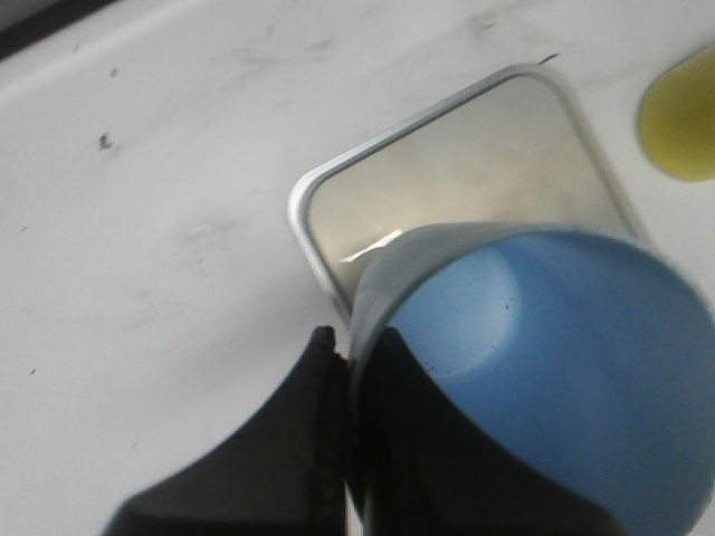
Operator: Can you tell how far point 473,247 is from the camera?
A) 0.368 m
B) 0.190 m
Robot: B)
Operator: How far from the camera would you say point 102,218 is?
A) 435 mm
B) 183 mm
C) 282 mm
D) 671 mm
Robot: C)
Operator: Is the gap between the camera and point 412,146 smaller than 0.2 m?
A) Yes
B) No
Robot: B)
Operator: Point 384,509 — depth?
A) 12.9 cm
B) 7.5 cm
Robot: B)
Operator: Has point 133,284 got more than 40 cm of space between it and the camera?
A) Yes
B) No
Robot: B)
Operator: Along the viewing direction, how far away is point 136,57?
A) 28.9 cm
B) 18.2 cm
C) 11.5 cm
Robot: A)
